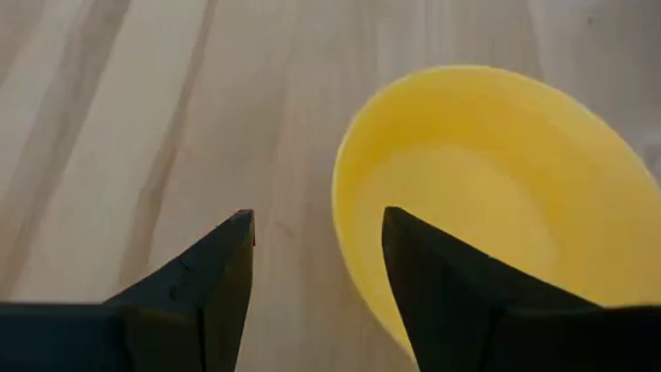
What is the Euclidean distance from the gripper fingertips to the glossy yellow round mini bowl at x=475, y=149? Measure in inches.
4.7
